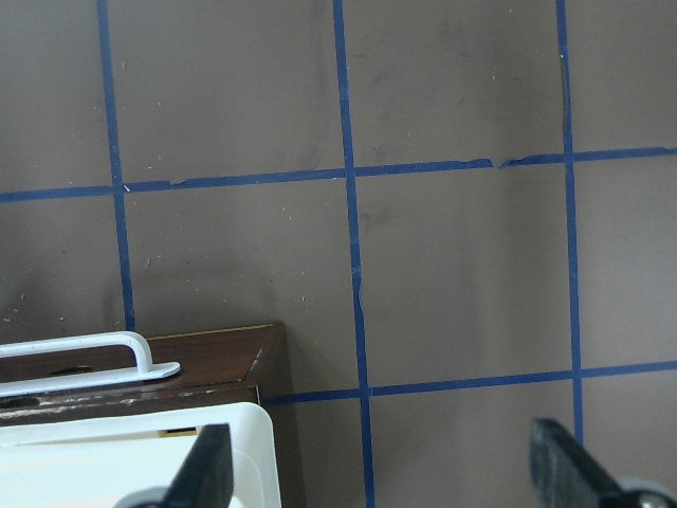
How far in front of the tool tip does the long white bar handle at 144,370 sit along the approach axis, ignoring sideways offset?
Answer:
18.9 centimetres along the approach axis.
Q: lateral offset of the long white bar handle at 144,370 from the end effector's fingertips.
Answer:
From here, 15.6 centimetres to the left.
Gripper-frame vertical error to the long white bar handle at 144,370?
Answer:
Shift 4.6 centimetres down.
